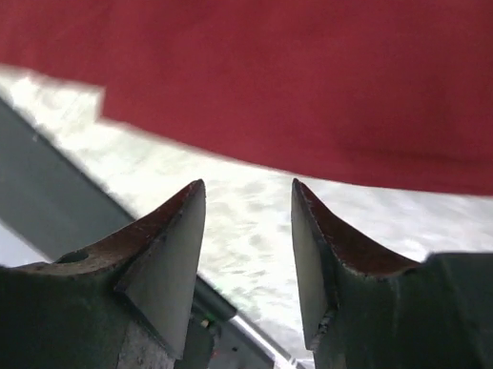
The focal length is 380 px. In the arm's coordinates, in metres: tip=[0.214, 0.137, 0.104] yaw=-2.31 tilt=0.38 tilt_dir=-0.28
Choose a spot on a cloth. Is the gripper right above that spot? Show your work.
Cloth: pixel (374, 51)
Going straight down, the gripper lands at: (279, 95)
Gap right in the picture ~ 0.052 m
Gap up in the picture ~ 0.031 m
Picture right, in the arm's axes = (cos(yaw), sin(yaw)) = (cos(-2.31), sin(-2.31)) = (-0.674, -0.739)
Picture up, in the arm's axes = (-sin(yaw), cos(yaw)) = (0.739, -0.674)
Move = gap right * picture right + gap up * picture up = 0.052 * (-0.674, -0.739) + 0.031 * (0.739, -0.674) = (-0.012, -0.059) m
New position = tip + move = (0.214, 0.137) + (-0.012, -0.059) = (0.202, 0.078) m
Distance to move = sqrt((-0.012)**2 + (-0.059)**2) = 0.060 m
Lined up (within 0.02 m)? 0.060 >= 0.02, so no
